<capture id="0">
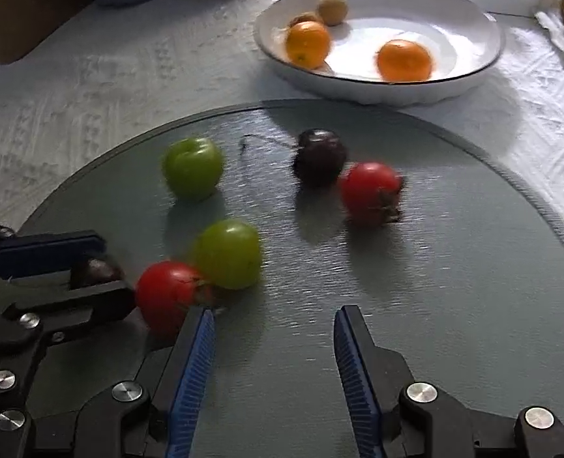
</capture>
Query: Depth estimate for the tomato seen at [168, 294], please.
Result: about 143 millimeters
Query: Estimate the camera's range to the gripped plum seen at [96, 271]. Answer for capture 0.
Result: about 157 millimeters
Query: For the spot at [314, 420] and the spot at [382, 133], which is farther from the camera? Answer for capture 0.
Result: the spot at [382, 133]
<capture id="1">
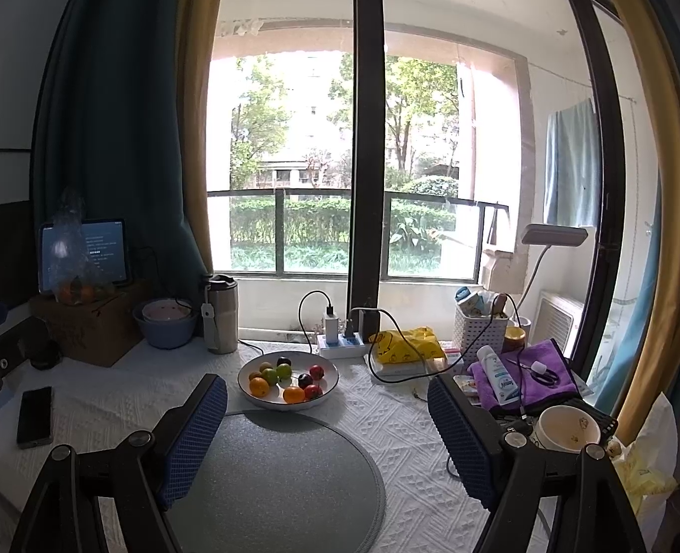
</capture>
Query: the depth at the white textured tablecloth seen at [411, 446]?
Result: about 381 millimeters
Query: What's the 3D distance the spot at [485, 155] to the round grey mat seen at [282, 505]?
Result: about 2407 millimeters
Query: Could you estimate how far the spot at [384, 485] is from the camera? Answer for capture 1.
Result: about 310 millimeters
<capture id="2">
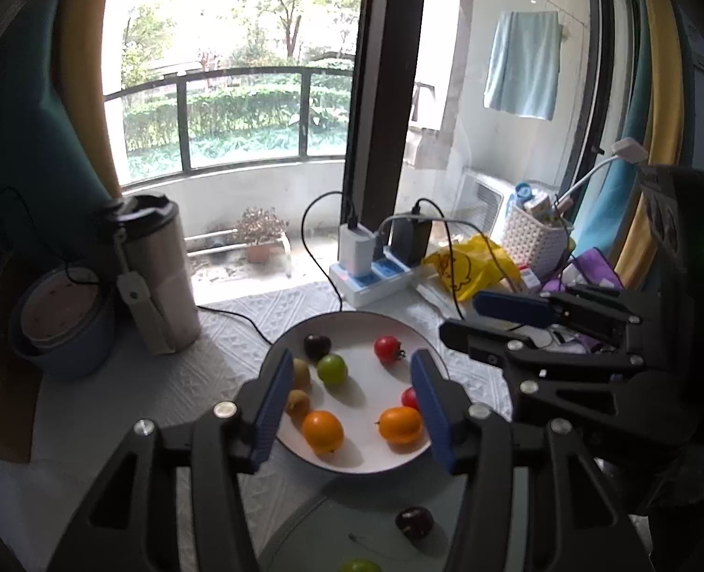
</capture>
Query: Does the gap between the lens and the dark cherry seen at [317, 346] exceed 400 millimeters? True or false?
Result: false
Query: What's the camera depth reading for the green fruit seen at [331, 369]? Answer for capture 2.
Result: about 258 millimeters
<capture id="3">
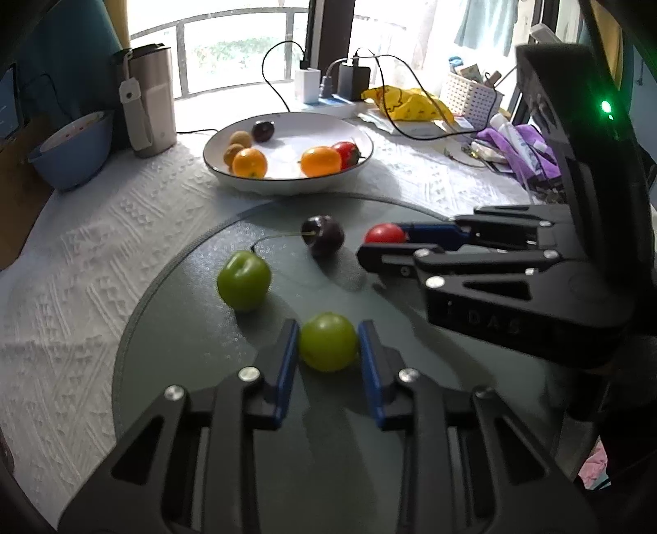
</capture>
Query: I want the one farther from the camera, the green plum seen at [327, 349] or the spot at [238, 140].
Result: the spot at [238, 140]
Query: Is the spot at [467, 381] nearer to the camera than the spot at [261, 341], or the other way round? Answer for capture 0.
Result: the spot at [467, 381]
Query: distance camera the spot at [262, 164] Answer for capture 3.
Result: about 206 millimeters
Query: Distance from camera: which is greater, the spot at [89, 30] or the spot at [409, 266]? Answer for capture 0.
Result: the spot at [89, 30]
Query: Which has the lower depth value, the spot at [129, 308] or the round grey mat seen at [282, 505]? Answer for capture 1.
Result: the round grey mat seen at [282, 505]
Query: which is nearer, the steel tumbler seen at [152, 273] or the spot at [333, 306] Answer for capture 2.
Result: the steel tumbler seen at [152, 273]
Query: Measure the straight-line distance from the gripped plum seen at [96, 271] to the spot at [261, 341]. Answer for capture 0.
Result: about 75 millimeters
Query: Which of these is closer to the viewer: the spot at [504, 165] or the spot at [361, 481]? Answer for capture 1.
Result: the spot at [361, 481]
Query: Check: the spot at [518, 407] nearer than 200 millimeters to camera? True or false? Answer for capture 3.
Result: true
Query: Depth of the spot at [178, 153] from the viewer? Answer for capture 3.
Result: about 268 millimeters
